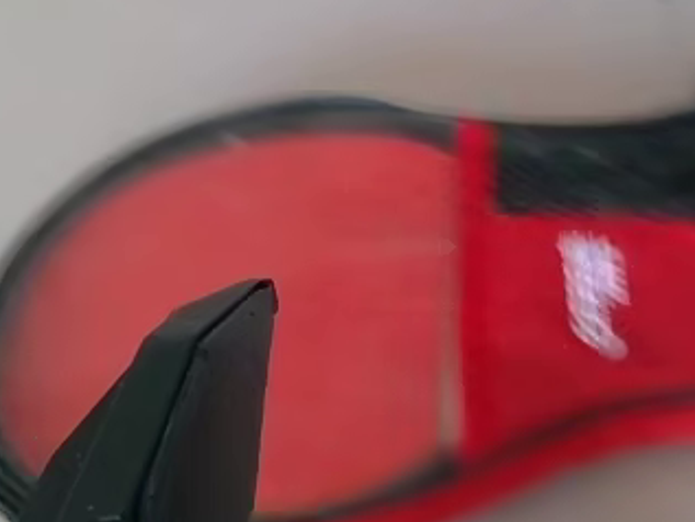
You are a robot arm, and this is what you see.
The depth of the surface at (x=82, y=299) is 30.2 centimetres.
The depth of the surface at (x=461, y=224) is 28.7 centimetres.
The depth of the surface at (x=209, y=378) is 10.1 centimetres.
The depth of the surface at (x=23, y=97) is 40.9 centimetres.
